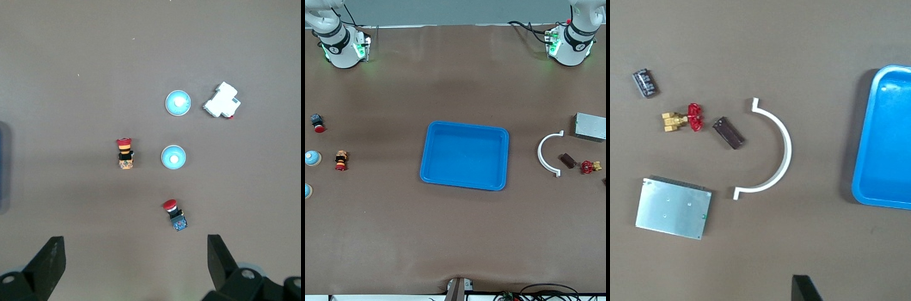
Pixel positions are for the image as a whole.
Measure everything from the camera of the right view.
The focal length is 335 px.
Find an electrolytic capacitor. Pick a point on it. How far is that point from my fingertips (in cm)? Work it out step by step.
Where the fingertips would meet: at (693, 293), depth ≈ 16.4 cm
Electrolytic capacitor: at (729, 134), depth ≈ 62.6 cm
Ahead = object depth − fingertip depth = 62.6 − 16.4 = 46.2 cm
Right of the fingertips ≈ 3.8 cm
Down from the fingertips ≈ -12.3 cm
Total distance = √(ahead² + right² + down²) = √(46.2² + 3.8² + (-12.3)²) = 48.0 cm
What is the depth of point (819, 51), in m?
0.620
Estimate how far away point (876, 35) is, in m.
0.616
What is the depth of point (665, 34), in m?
0.613
